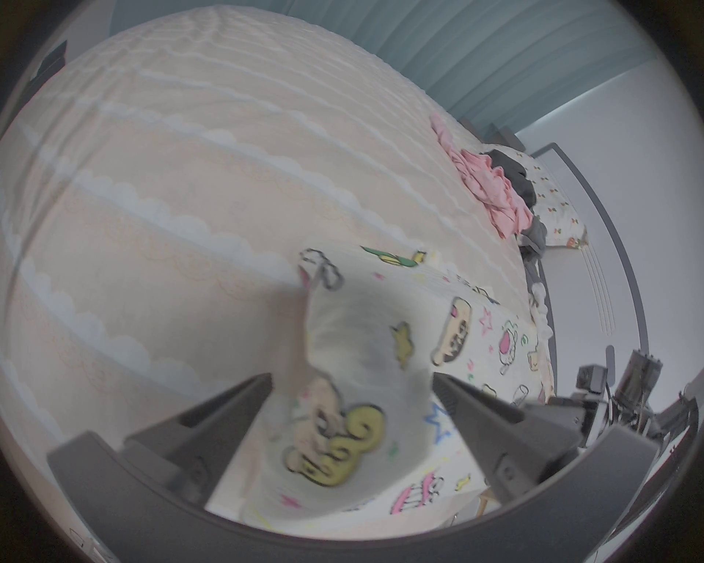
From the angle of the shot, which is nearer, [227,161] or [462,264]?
[227,161]

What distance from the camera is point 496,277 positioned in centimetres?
29.7

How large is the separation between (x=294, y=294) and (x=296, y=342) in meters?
0.03

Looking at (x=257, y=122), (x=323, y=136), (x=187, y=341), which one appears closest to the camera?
(x=187, y=341)

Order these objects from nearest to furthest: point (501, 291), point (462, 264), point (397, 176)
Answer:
1. point (397, 176)
2. point (462, 264)
3. point (501, 291)

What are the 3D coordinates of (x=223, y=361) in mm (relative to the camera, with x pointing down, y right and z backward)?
(40, -65, -82)

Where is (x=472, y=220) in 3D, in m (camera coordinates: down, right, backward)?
(-0.113, 0.223, -0.304)

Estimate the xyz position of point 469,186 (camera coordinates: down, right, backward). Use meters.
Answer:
(-0.216, 0.267, -0.360)

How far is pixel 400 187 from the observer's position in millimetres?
203

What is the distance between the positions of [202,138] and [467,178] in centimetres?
46.9

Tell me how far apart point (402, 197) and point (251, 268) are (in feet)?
0.57

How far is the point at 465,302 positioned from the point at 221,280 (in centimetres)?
15.7

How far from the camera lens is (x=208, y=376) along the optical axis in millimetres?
75

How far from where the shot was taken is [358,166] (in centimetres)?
17.6

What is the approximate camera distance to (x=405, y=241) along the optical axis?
0.18 meters

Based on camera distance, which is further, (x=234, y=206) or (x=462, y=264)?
(x=462, y=264)

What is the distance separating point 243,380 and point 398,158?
28.7 cm

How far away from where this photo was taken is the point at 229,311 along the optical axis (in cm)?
9.1

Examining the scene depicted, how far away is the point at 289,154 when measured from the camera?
137mm

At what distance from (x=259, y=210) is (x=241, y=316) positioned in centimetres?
6.8

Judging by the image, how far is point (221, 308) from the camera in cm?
8.8

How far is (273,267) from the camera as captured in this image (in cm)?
10.9

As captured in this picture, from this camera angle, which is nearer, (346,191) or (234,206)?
(234,206)
